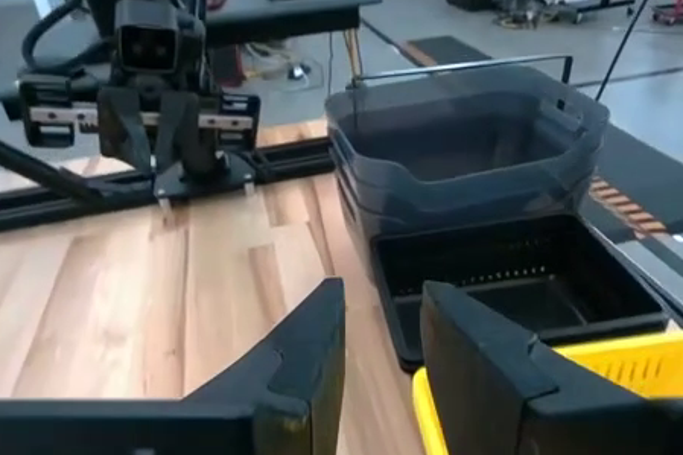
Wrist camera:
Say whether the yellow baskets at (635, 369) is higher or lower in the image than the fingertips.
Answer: lower
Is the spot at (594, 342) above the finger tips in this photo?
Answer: no
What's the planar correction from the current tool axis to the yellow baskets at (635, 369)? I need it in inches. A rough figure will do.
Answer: right: 6 in / down: 5 in
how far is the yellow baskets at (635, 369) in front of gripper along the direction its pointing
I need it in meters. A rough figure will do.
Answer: around 0.12 m
